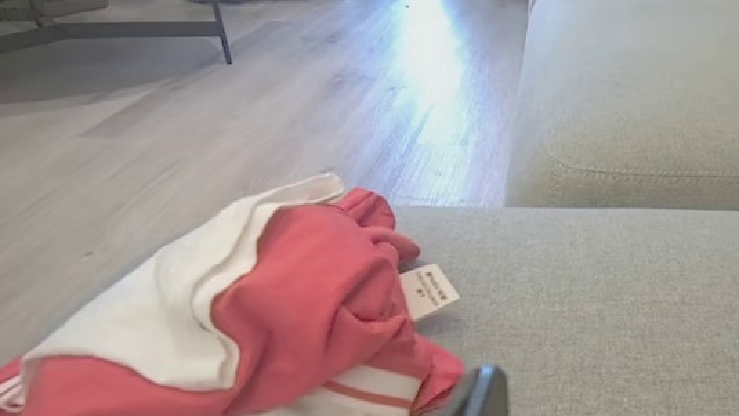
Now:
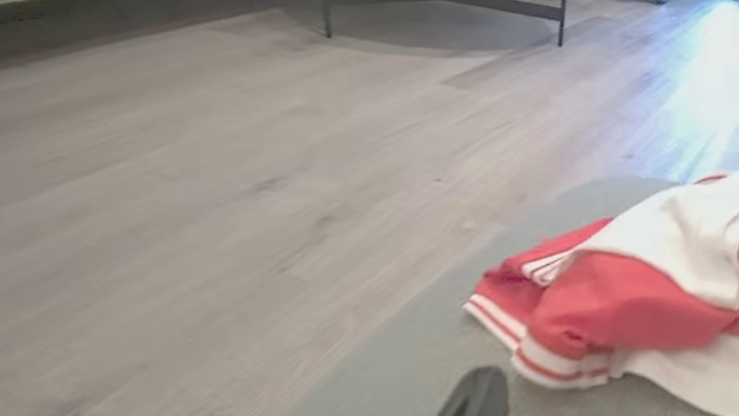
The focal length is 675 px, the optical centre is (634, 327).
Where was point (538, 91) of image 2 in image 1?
[208, 121]
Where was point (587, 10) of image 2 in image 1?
[259, 17]
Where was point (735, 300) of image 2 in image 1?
[223, 376]
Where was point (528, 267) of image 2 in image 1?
out of view
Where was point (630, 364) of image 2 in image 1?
out of view
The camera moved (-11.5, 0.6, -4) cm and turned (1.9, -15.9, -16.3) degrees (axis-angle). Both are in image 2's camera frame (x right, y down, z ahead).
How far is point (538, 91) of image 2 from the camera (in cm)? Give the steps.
Match in image 1: (208, 121)
Lens distortion: too large to triangulate
Depth ≈ 182.9 cm
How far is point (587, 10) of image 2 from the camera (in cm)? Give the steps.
Match in image 1: (259, 17)
Lens distortion: too large to triangulate
Depth ≈ 281.2 cm
